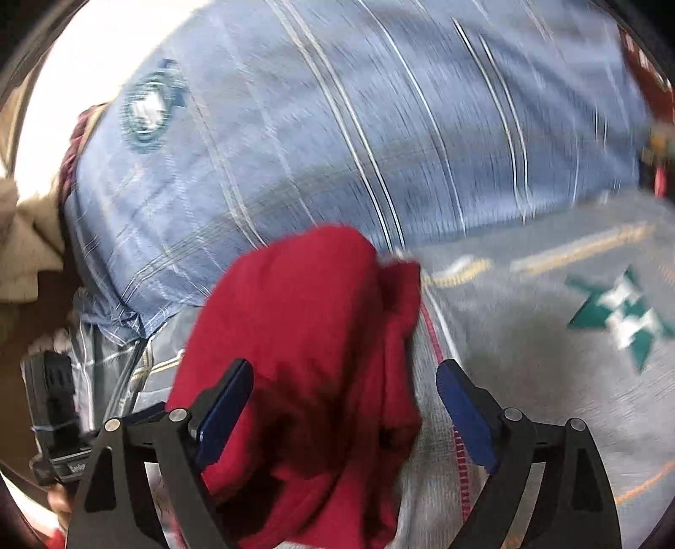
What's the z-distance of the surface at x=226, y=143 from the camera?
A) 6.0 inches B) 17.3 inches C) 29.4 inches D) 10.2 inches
D
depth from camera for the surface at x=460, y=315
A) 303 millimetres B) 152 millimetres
B
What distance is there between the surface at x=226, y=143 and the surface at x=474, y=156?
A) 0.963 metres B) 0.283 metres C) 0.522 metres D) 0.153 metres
B
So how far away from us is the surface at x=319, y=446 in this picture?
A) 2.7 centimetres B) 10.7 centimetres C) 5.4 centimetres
B
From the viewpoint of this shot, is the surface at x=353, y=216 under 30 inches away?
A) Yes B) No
A
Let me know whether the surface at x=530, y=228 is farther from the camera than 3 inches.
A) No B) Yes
B
